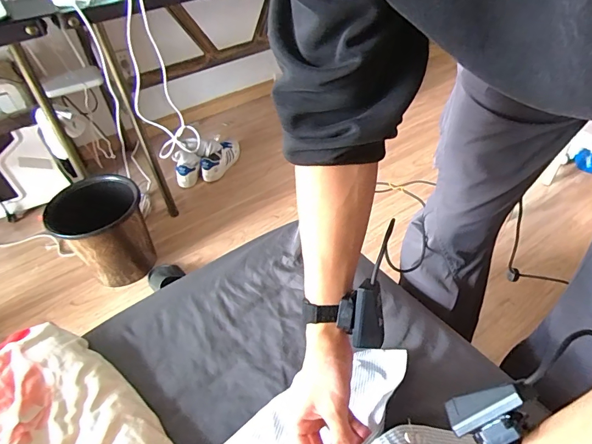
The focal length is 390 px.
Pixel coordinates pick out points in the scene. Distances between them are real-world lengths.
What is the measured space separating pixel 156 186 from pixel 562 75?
1.49 m

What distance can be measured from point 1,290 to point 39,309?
200 millimetres

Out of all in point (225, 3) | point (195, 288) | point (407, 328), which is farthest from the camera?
point (225, 3)

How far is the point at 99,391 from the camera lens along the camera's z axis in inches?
21.23

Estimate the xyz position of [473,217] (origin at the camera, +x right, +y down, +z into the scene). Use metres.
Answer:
(0.266, -0.007, 0.583)

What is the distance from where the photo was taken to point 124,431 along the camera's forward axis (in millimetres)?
502

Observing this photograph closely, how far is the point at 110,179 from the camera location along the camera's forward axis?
1173 millimetres

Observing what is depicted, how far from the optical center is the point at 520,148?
20.62 inches

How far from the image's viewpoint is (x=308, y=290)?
1.429 ft

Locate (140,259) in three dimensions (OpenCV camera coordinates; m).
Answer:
(-0.498, 0.121, 1.245)

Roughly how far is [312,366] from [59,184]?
156.5cm

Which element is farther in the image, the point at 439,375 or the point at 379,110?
the point at 439,375

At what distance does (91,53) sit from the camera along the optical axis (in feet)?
4.59

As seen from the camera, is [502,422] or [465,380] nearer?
[502,422]

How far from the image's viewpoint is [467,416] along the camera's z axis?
0.32m

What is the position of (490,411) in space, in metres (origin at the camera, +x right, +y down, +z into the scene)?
(0.156, 0.152, 0.311)

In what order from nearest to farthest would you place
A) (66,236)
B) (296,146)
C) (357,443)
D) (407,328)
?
(296,146) → (357,443) → (407,328) → (66,236)

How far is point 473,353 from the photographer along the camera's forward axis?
23.47 inches

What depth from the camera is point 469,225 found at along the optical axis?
23.29 inches

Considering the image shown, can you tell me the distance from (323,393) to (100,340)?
1.391 feet

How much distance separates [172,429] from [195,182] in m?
1.18

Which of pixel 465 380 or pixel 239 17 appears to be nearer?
pixel 465 380

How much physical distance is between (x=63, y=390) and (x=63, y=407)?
24 millimetres
